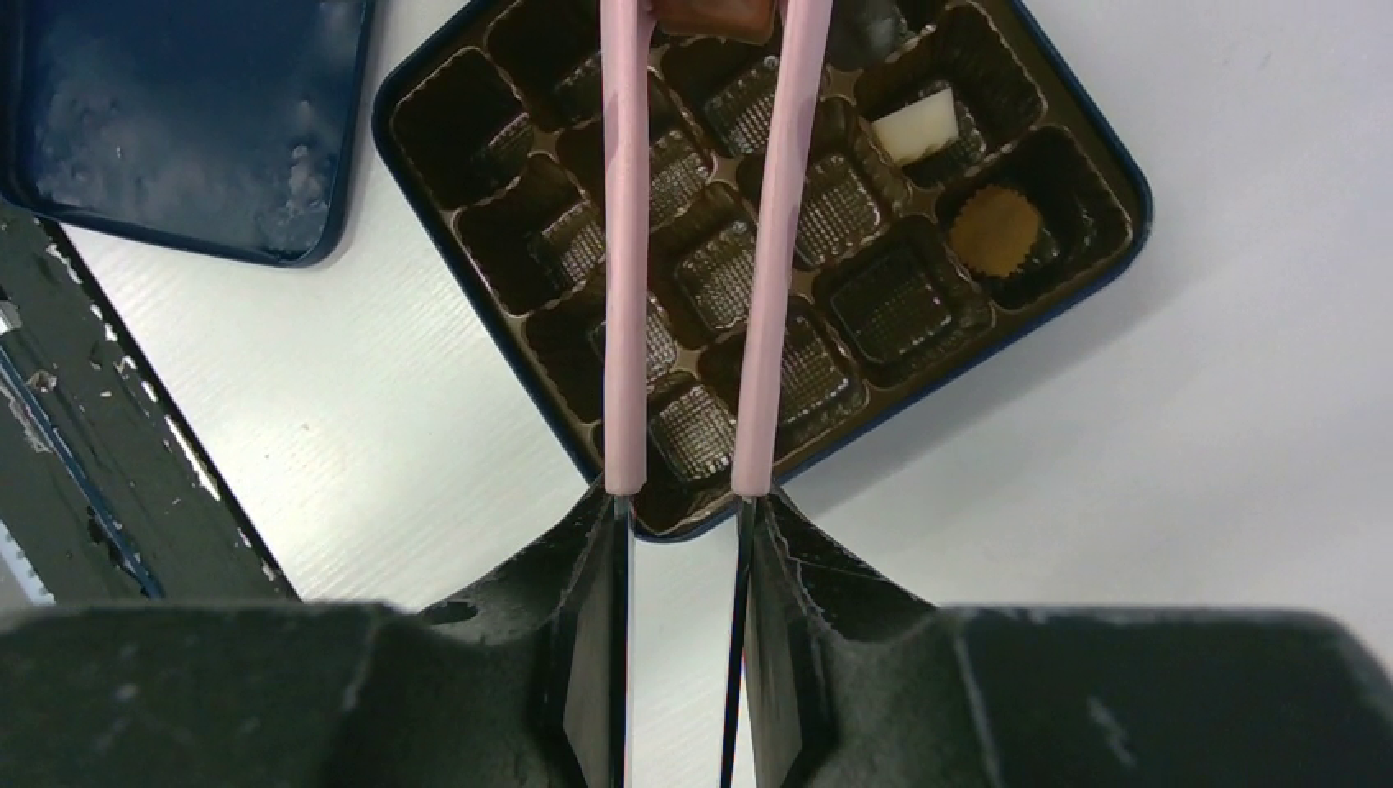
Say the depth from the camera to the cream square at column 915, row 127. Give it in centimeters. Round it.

The camera sees the cream square at column 915, row 127 at a depth of 23 cm.

